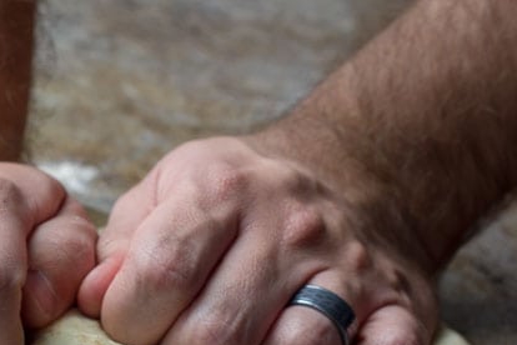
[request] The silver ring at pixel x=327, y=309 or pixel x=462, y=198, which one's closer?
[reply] The silver ring at pixel x=327, y=309.
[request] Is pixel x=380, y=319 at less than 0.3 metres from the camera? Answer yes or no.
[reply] No.
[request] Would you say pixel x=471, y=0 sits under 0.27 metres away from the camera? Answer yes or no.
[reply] No.
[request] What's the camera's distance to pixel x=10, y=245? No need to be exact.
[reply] Around 0.44 metres.
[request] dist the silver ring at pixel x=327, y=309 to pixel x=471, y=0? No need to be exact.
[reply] Around 0.15 metres.
